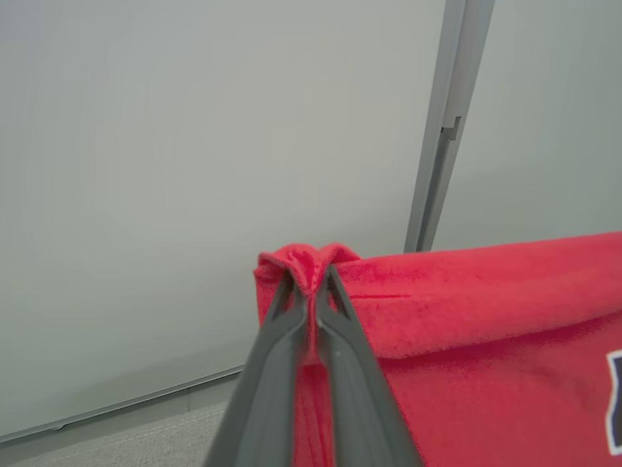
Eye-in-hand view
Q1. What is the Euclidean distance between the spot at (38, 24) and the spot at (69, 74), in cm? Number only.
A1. 3.5

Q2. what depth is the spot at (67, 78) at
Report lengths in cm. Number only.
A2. 25.0

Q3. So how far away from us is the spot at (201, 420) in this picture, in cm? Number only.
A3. 31.5

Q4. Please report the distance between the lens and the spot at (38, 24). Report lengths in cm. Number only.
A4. 22.7

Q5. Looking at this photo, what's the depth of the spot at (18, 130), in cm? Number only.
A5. 25.8

